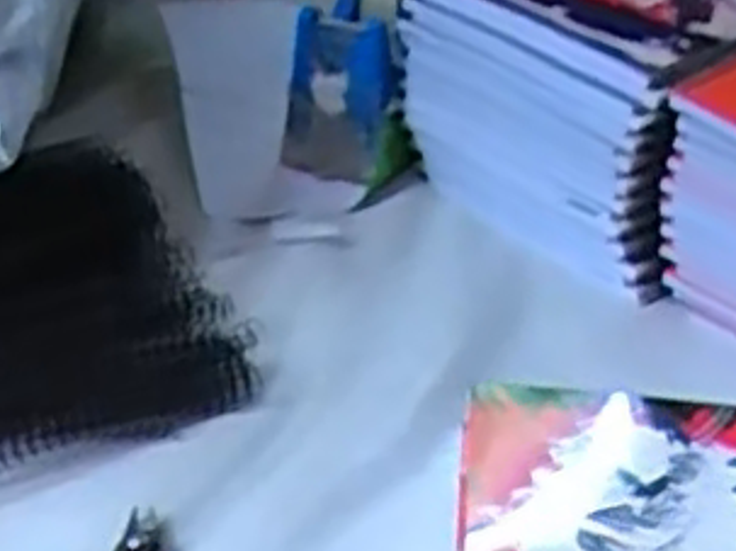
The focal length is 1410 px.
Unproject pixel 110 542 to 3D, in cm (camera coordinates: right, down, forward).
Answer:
(-9.5, 9.9, 52.2)

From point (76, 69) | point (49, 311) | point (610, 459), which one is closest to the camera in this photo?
point (610, 459)

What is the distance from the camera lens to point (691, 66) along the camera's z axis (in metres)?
0.649

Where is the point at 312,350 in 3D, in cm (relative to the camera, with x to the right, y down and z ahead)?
(-2.5, 3.4, 63.5)

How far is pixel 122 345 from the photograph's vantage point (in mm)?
616

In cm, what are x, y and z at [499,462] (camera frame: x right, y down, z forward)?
(5.0, 7.2, 53.5)

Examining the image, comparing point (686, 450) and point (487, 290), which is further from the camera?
point (487, 290)

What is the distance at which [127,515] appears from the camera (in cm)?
53.7

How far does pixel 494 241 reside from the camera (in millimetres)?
714

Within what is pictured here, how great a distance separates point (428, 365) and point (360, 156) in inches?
6.47

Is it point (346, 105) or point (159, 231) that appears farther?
point (346, 105)

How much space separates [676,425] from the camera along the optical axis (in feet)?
1.801

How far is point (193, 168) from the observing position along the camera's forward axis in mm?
758

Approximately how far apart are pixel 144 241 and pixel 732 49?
29.0 cm

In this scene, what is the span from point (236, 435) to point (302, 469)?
1.21 inches

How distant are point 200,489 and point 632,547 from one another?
0.577 ft

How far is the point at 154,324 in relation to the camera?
630 mm

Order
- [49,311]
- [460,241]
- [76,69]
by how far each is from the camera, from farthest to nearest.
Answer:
[76,69] > [460,241] > [49,311]

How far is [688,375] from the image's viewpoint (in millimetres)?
672

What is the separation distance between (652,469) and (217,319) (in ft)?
0.680

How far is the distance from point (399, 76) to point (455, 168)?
61mm

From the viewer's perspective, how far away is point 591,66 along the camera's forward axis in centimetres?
64.7

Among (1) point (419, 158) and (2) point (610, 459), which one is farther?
(1) point (419, 158)
